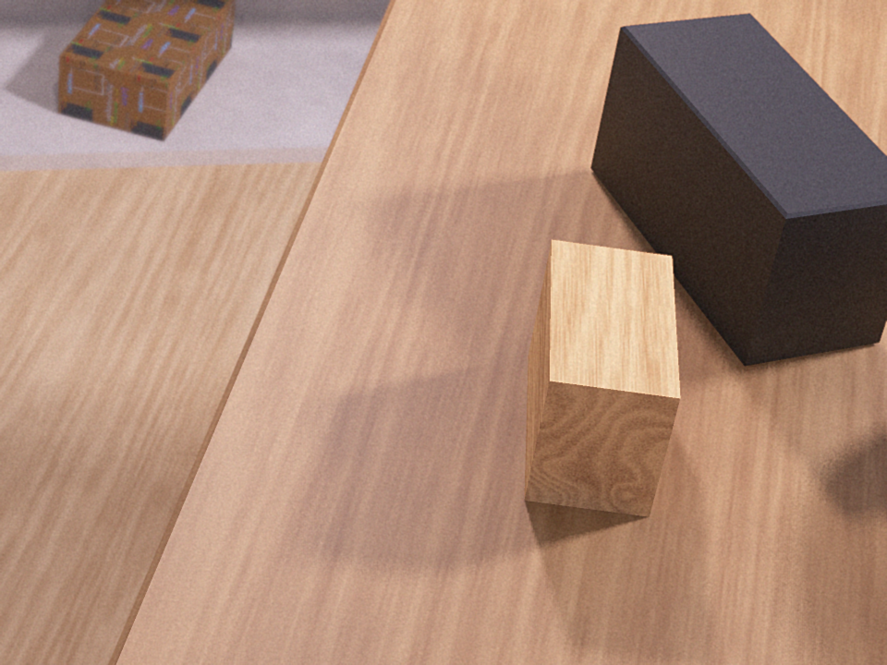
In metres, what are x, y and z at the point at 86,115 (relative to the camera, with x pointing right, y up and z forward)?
(-0.304, 0.184, 1.843)

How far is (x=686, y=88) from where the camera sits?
53.5 centimetres

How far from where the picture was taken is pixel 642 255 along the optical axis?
496 millimetres

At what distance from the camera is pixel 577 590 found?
17.96 inches

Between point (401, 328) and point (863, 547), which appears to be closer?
point (863, 547)

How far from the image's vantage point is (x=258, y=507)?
0.463 metres

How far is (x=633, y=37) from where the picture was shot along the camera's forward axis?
55.2 centimetres

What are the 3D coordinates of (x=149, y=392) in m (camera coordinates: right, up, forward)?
(-0.218, -0.044, 1.606)

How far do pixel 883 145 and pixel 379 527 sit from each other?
226mm

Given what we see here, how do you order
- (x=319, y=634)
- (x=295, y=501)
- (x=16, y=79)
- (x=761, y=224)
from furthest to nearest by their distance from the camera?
(x=16, y=79)
(x=761, y=224)
(x=295, y=501)
(x=319, y=634)

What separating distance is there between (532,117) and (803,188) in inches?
4.52

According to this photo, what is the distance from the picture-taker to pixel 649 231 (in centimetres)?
55.8

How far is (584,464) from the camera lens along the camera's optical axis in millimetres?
469

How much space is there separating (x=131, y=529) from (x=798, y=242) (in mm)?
1042

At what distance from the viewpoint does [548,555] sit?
18.25 inches

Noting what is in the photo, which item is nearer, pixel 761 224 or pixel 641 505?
pixel 641 505

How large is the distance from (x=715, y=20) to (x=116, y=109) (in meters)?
1.318

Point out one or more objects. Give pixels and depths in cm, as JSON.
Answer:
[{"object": "box", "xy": [747, 186], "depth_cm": 51.0}]
